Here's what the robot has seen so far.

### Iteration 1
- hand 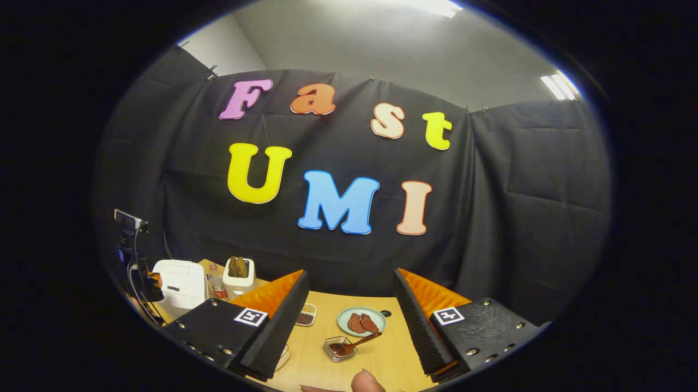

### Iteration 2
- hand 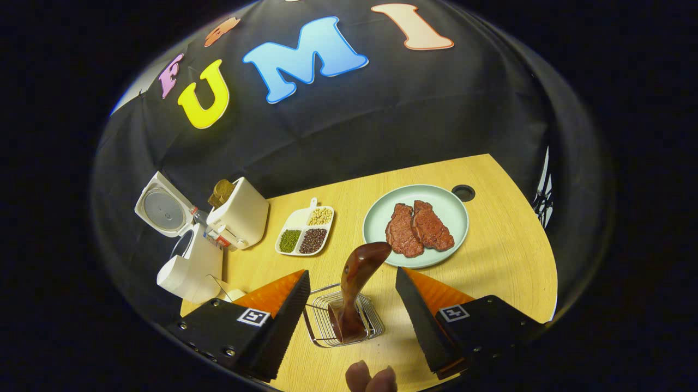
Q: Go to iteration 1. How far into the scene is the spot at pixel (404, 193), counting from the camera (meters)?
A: 0.816 metres.
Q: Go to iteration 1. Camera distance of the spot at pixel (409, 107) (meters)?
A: 0.810 metres.
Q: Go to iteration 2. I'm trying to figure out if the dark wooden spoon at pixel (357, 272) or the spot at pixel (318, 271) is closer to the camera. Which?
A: The dark wooden spoon at pixel (357, 272).
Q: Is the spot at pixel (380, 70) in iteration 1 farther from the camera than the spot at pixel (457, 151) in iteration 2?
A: Yes.
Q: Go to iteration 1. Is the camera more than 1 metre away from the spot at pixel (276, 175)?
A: No.
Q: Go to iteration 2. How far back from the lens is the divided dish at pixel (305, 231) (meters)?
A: 0.412 metres.
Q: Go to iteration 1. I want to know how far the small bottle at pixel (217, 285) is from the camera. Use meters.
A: 0.420 metres.
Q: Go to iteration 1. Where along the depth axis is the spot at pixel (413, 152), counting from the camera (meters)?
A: 0.815 metres.
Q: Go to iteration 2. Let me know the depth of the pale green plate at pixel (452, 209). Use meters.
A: 0.301 metres.
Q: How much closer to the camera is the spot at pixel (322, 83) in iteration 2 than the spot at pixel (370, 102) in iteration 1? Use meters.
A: 0.393 metres.
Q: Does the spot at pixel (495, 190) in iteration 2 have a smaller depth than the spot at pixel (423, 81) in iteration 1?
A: Yes.
